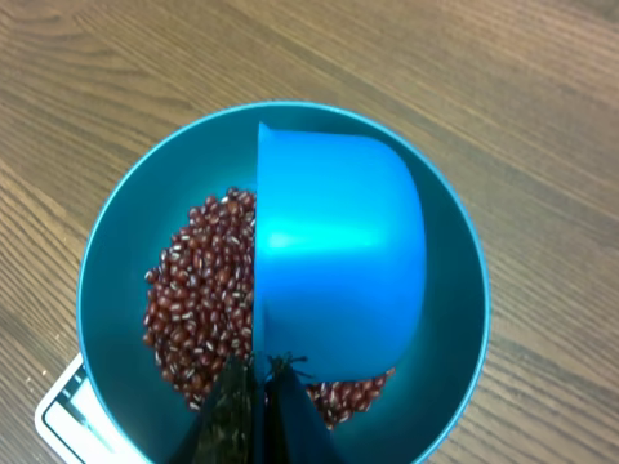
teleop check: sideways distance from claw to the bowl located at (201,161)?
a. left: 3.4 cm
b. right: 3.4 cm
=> a. left: 3.4 cm
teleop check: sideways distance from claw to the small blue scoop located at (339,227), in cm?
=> Right: 1.8 cm
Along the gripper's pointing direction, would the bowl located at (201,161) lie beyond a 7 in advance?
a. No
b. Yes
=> a. No
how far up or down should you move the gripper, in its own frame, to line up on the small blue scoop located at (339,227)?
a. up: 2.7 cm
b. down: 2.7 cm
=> a. up: 2.7 cm
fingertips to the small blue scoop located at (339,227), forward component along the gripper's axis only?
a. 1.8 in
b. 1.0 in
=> b. 1.0 in
